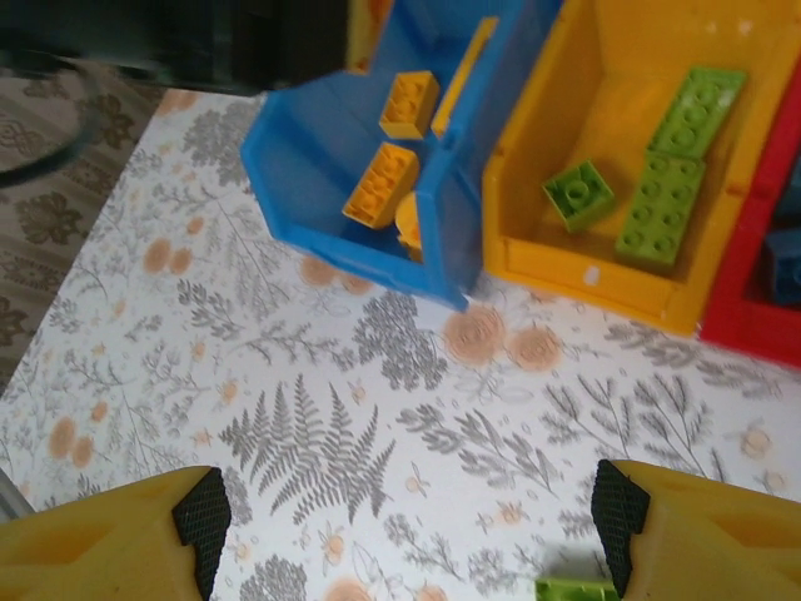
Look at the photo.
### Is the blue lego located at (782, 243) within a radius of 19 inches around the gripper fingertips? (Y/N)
Y

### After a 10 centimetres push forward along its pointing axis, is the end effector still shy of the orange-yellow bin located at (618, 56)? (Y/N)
Y

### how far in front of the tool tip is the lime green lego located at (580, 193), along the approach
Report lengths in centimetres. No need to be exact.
23 centimetres

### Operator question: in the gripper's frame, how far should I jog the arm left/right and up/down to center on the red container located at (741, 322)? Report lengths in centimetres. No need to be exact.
16 centimetres to the right, 3 centimetres down

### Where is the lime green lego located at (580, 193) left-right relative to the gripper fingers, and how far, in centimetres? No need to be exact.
11 centimetres to the right

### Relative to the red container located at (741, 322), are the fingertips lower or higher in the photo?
lower

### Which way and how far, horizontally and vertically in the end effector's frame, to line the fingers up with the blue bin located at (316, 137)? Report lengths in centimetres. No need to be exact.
6 centimetres to the left, 3 centimetres up

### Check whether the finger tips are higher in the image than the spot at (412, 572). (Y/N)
Y

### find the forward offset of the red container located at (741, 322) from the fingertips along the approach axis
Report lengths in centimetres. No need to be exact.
13 centimetres

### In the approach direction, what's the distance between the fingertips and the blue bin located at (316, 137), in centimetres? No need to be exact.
30 centimetres

